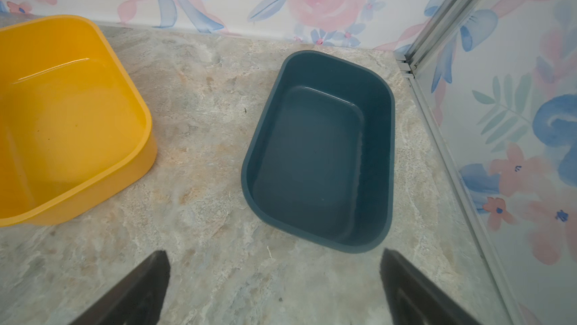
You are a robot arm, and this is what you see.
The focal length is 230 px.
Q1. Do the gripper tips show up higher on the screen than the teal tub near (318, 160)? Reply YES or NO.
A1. NO.

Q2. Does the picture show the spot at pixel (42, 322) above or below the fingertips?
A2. Below.

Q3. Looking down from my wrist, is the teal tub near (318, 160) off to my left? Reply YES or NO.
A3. NO.

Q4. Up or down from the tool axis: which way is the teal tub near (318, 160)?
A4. down

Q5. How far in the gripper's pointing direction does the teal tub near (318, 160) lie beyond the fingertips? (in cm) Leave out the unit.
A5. 21.4

